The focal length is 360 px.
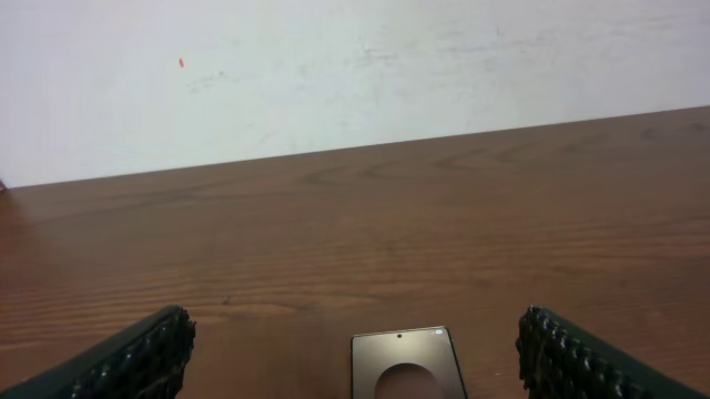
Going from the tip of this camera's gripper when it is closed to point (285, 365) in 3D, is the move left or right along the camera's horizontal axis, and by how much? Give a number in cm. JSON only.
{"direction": "left", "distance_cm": 5.3}

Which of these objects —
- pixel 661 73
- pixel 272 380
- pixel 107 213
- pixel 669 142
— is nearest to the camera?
pixel 272 380

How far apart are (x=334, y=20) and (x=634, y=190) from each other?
1.445 ft

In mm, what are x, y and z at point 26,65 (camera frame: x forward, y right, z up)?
(495, -460, 186)

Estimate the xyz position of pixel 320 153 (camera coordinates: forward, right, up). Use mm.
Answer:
(593, -61, 77)

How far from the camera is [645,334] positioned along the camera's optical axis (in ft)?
0.87

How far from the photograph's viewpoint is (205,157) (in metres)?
0.58

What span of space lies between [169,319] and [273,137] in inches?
20.15

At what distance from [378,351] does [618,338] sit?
0.583ft

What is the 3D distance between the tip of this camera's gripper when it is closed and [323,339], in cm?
20.9

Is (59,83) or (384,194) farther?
(59,83)

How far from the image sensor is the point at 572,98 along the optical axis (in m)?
0.59

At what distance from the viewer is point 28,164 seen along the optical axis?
0.56 meters

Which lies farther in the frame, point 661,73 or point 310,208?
point 661,73

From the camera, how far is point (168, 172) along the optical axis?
1.912 feet

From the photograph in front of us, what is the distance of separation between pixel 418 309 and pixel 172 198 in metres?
0.38

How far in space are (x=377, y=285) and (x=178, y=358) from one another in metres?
0.25

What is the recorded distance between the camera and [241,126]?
562mm

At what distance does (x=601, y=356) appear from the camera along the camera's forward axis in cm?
7.0

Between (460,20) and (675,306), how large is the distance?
16.87 inches

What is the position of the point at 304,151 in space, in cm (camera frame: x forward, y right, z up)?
(59.4, -8.7, 8.0)

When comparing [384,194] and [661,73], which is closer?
[384,194]

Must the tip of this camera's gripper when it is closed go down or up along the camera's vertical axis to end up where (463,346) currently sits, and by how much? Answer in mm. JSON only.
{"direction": "down", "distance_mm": 77}

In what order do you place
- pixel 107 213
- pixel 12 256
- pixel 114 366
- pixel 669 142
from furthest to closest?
1. pixel 669 142
2. pixel 107 213
3. pixel 12 256
4. pixel 114 366

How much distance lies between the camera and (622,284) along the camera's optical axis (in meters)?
0.30

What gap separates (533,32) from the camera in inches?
21.02

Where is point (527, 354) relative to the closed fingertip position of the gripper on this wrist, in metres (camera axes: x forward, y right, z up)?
(0.003, 0.048, -0.009)
